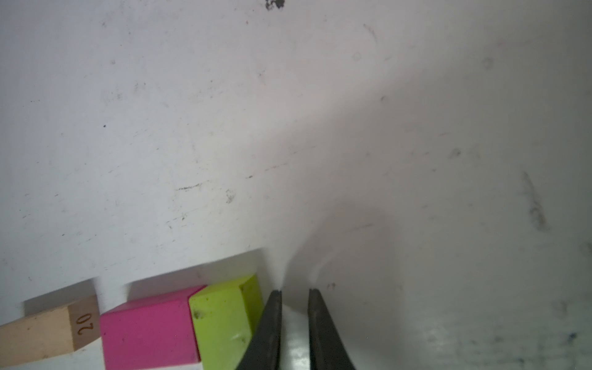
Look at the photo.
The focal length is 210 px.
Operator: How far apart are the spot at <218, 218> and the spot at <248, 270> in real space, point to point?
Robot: 1.2 inches
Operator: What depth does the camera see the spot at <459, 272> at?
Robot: 3.3 inches
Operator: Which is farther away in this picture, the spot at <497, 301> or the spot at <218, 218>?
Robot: the spot at <218, 218>
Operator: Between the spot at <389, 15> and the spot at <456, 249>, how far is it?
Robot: 3.9 inches
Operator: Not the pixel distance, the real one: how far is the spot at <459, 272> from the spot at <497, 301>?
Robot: 0.6 inches
